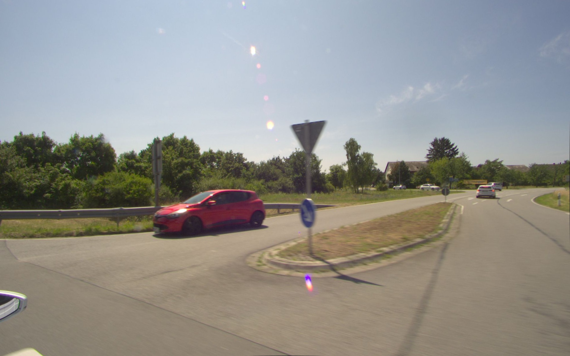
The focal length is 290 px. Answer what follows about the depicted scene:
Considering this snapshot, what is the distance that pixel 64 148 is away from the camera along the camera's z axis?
34.7 metres

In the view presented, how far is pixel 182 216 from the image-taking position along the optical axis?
898 centimetres

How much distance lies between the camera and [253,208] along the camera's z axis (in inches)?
427

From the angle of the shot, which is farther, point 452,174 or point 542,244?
point 452,174

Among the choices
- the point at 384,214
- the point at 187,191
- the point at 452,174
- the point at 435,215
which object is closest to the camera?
the point at 435,215

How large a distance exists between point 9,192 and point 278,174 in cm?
4007

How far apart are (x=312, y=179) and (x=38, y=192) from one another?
41.4m

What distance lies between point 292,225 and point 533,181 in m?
93.2

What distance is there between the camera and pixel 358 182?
171 ft

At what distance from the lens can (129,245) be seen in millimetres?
7640

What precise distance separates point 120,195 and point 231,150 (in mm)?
32306

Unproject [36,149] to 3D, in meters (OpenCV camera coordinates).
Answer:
(-28.72, -3.77, 33.67)

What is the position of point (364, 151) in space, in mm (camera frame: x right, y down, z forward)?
(14807, -5723, 54634)

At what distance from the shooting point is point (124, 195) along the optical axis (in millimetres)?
28784

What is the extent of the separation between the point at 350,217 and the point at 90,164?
34.4m

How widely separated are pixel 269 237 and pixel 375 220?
5131 mm

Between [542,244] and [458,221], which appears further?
[458,221]

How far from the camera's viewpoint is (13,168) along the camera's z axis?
98.4 feet

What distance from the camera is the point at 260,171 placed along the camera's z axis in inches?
2362

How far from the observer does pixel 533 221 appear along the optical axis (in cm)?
1337

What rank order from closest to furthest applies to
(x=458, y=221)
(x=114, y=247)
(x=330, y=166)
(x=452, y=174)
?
(x=114, y=247)
(x=458, y=221)
(x=330, y=166)
(x=452, y=174)

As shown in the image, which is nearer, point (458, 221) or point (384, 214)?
point (458, 221)

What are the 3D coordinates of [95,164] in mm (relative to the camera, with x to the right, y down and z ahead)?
(-23498, -2202, 36019)
